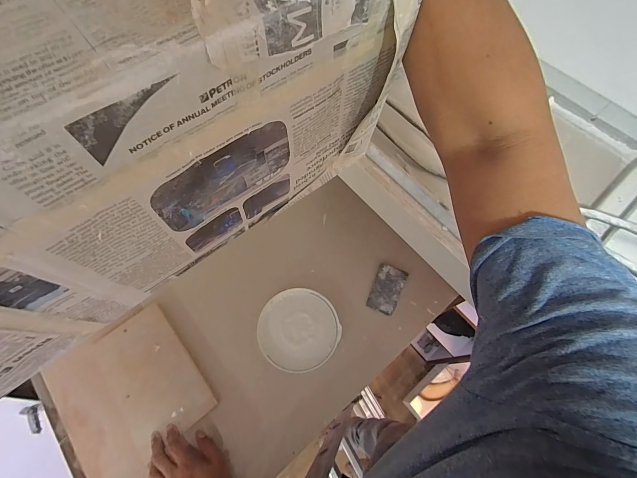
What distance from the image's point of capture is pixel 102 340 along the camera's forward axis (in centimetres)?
64.2

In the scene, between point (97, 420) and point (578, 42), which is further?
point (578, 42)

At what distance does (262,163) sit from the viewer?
0.26 meters

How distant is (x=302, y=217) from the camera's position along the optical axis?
0.77 metres

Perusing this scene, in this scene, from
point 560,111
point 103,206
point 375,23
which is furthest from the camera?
point 560,111

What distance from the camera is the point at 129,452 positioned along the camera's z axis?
56.2 cm

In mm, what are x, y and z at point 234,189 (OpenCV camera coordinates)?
(-71, -42, 257)

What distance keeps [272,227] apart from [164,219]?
1.664 feet

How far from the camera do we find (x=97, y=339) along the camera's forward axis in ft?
2.12

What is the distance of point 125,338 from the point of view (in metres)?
0.64

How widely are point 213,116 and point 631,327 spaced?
268 millimetres

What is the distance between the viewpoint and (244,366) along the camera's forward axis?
2.110 feet

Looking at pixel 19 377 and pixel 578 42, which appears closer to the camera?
pixel 19 377

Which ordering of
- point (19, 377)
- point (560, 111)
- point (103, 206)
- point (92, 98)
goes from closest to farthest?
point (92, 98) < point (103, 206) < point (19, 377) < point (560, 111)

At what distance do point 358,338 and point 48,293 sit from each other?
22.59 inches

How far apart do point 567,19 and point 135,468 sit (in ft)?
4.39

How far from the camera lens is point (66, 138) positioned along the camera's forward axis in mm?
142

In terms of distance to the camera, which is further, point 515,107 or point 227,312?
point 227,312

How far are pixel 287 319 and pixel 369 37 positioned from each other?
1.843 ft

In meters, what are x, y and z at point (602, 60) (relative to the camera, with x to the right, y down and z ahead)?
(0.629, -0.394, 0.676)

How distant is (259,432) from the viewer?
60.0 cm

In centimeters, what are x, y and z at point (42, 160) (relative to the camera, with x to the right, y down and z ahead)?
(-12.8, -3.6, 14.2)

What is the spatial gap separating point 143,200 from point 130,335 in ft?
1.87
